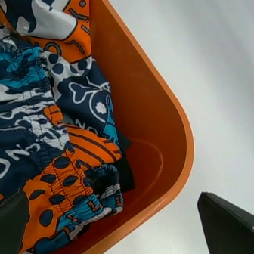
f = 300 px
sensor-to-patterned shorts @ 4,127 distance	20.6 cm
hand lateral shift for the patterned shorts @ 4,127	7.8 cm left
